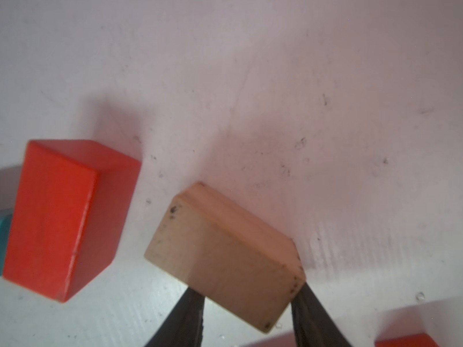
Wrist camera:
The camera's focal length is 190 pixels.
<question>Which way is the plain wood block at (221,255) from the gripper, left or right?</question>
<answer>left</answer>
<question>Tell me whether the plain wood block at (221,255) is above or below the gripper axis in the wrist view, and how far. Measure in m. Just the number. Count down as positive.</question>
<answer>-0.030</answer>
